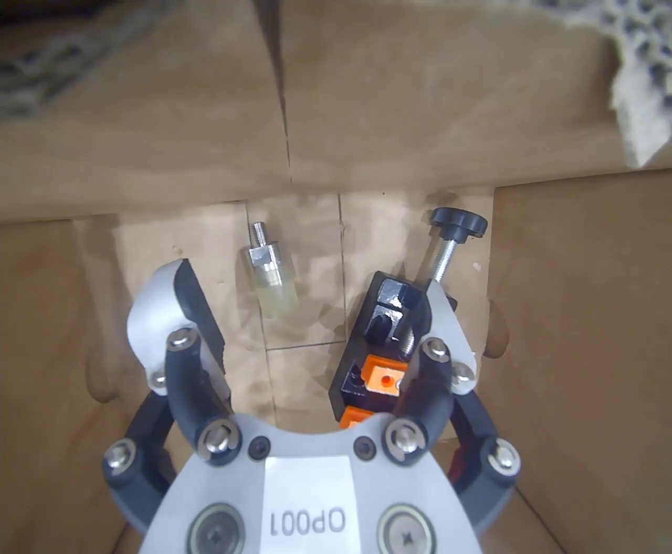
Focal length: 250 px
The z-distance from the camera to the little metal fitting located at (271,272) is 15.7 cm.
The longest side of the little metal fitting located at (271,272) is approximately 6.3 cm.
